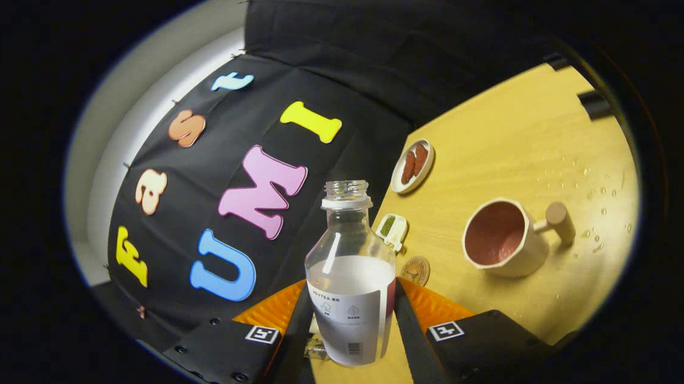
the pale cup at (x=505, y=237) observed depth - 17 cm
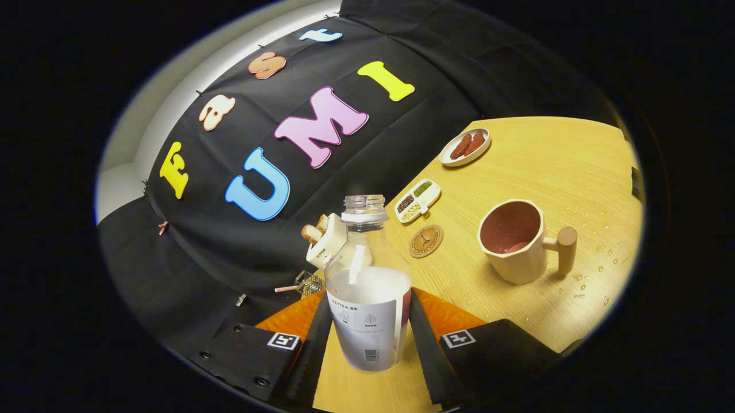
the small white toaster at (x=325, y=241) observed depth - 45 cm
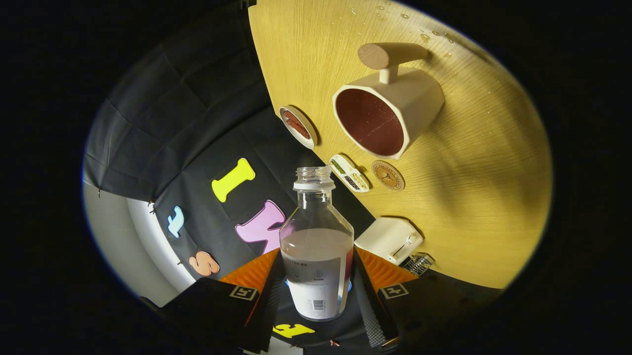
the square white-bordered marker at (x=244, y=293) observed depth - 6 cm
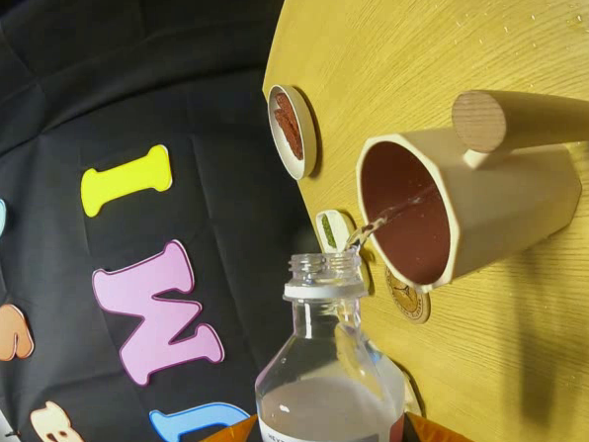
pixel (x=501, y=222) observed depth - 11 cm
